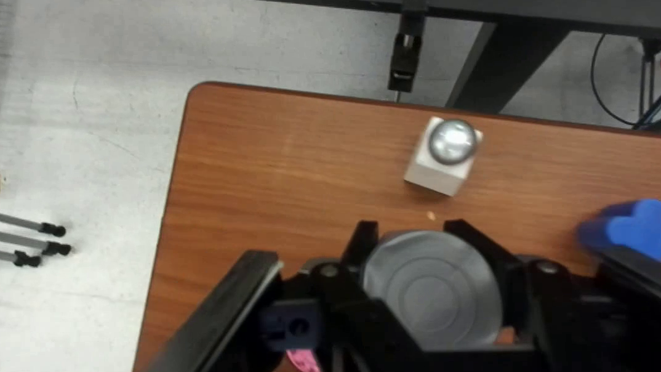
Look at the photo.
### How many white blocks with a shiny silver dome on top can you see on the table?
There is one white block with a silver dome on top.

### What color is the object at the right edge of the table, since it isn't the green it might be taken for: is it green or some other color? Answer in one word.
Blue

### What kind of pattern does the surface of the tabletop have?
The tabletop has a brown wood-grain pattern.

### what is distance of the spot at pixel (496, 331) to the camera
11.1 cm.

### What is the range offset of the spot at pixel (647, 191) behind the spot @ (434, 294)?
16.8 cm.

